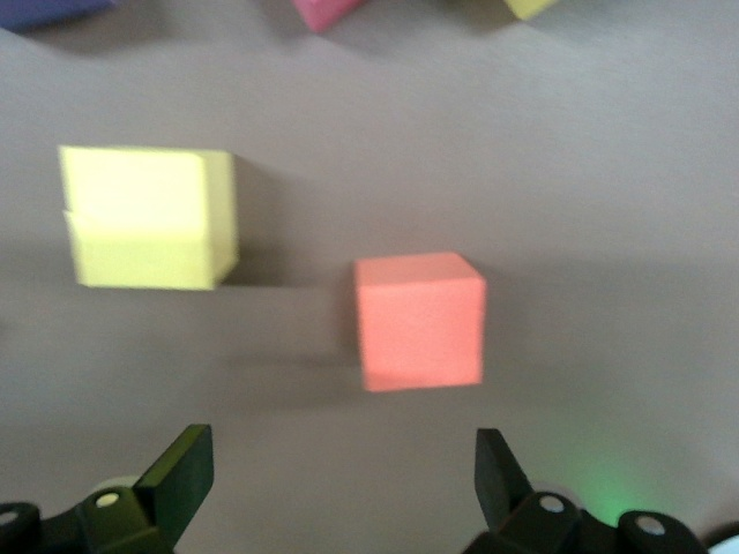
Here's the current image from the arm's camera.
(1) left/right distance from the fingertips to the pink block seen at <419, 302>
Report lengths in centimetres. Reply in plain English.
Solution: The TCP must translate sideways to align with the pink block seen at <419, 302>, by 3.4 cm to the right.
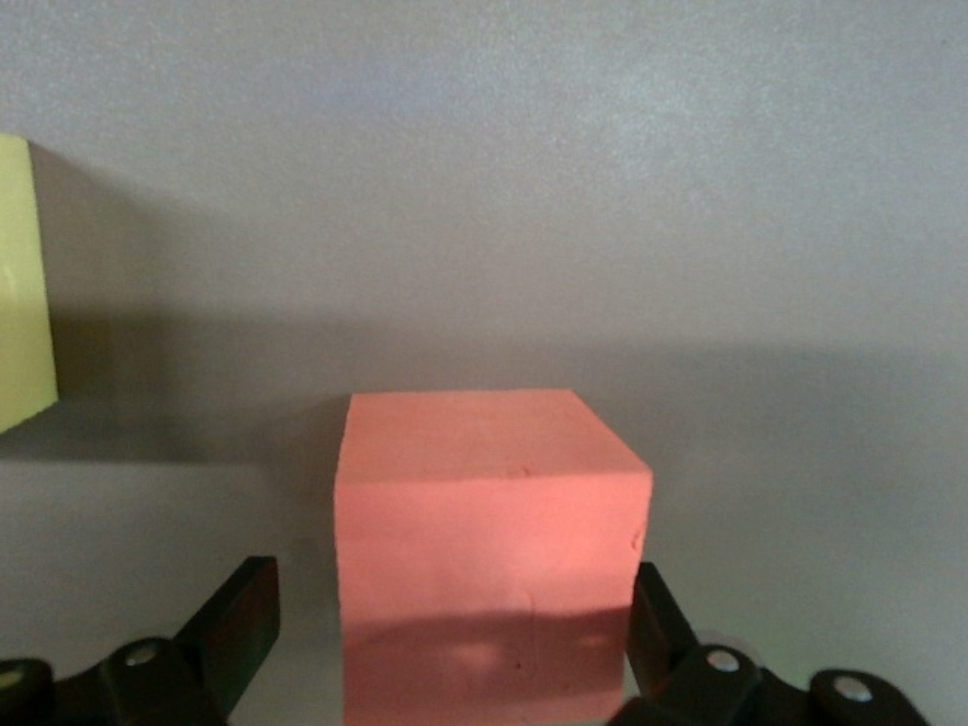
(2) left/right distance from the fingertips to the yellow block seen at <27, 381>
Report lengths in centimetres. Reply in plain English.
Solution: The TCP must translate sideways to align with the yellow block seen at <27, 381>, by 9.6 cm to the left.
